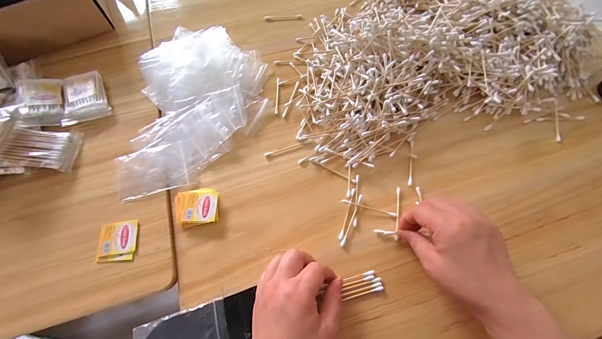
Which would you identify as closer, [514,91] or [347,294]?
[347,294]

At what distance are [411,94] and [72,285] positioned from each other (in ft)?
1.627

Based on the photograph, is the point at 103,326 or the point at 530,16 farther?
the point at 103,326

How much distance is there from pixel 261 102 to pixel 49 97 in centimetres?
32.0

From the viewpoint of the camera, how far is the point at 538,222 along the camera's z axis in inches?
13.90

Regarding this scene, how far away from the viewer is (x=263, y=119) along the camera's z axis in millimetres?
414

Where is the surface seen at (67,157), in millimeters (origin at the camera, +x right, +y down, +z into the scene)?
(-327, -17, 383)

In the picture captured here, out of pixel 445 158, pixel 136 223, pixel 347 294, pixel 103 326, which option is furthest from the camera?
pixel 103 326

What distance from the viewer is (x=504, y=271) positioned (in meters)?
0.254

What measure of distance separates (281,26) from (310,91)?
0.164 metres

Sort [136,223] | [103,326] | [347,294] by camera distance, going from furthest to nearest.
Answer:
[103,326], [136,223], [347,294]

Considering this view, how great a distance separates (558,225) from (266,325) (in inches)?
15.13

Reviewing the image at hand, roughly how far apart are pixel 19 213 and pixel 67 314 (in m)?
0.151

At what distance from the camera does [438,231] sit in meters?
0.269

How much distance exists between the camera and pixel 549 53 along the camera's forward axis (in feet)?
1.347

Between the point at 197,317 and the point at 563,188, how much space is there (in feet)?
1.639

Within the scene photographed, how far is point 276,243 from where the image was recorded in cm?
34.2

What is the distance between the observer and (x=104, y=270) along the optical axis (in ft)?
1.067

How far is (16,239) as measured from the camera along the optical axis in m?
0.334

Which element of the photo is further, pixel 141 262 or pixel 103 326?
pixel 103 326

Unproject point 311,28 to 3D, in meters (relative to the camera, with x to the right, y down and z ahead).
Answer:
(0.019, -0.257, 0.499)

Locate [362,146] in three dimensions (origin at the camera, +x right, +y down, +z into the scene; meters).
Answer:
(0.088, -0.033, 0.389)

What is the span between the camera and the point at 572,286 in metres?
0.323
